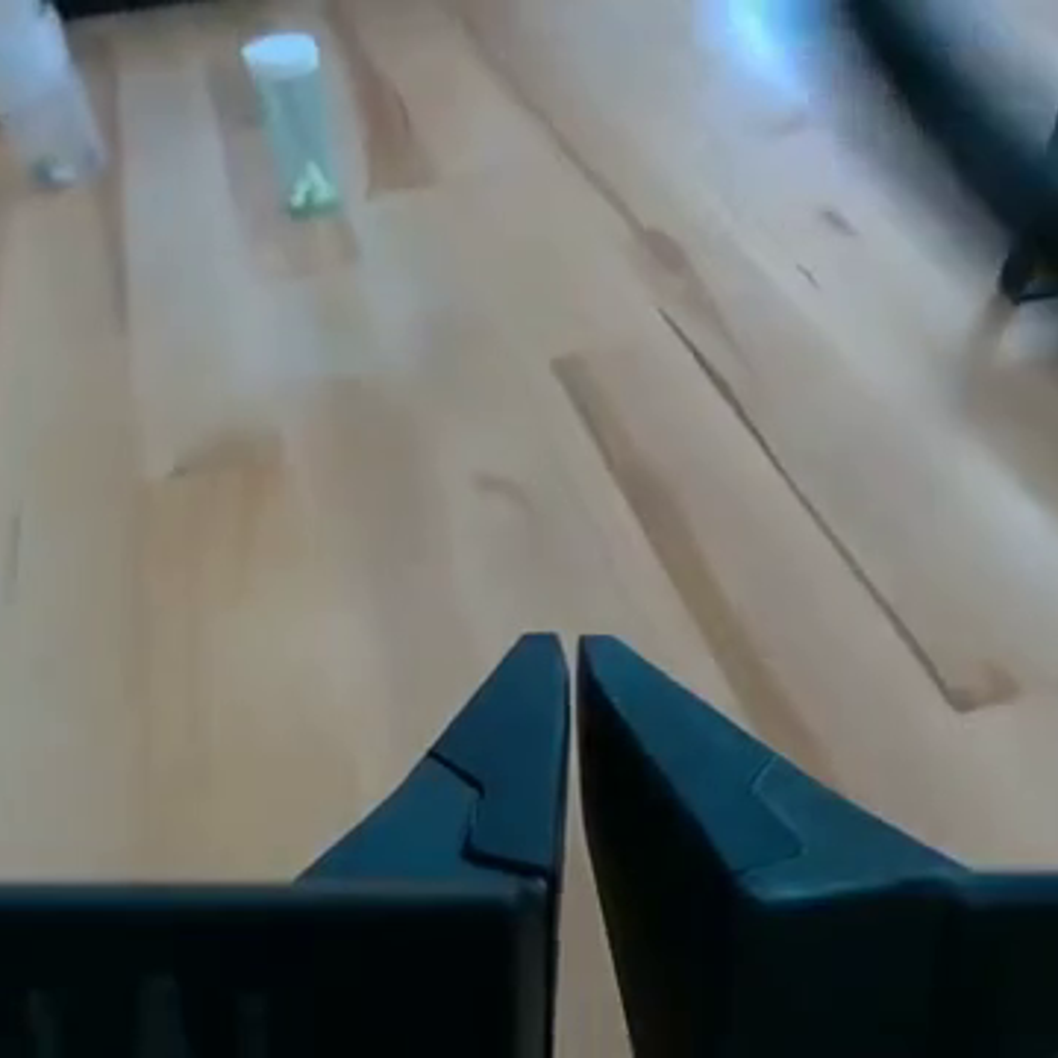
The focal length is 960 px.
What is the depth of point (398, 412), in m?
0.298
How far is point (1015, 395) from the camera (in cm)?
28.6
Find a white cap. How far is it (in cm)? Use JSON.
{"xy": [283, 54], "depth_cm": 35.1}
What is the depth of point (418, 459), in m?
0.282
